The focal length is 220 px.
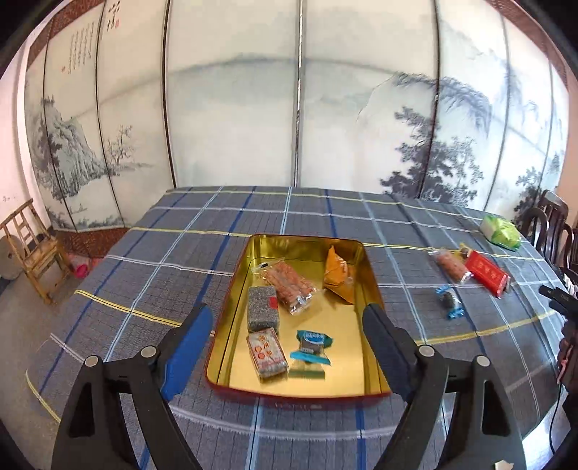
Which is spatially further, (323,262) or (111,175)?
(111,175)

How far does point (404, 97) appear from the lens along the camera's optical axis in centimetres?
56.1

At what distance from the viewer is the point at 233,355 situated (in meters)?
0.228

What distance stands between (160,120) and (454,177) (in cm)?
121.7

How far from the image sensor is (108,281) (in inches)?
12.03

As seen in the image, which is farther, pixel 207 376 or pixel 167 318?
pixel 167 318

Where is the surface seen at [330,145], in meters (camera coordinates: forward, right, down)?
(0.708, 0.149, -0.346)

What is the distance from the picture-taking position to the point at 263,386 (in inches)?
7.94

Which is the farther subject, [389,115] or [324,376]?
[389,115]

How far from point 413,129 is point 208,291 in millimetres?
810

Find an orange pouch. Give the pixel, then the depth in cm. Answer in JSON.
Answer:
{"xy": [338, 275], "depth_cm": 30.2}

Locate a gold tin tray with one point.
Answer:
(363,344)

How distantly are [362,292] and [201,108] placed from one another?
2.526ft

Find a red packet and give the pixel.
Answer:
(486, 272)

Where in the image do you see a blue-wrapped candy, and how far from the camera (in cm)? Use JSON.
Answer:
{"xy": [311, 345], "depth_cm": 21.7}

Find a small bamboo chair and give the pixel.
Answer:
[34, 249]

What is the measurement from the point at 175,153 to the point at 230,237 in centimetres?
57.7

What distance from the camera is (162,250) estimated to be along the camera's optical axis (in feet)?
1.265

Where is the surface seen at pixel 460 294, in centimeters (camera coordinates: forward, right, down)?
(29.9, 30.6, 8.7)

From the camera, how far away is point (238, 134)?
700mm

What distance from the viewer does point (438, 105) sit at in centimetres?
54.7

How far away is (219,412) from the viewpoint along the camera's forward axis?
0.562ft

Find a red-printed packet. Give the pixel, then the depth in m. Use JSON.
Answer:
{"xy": [266, 351], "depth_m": 0.211}
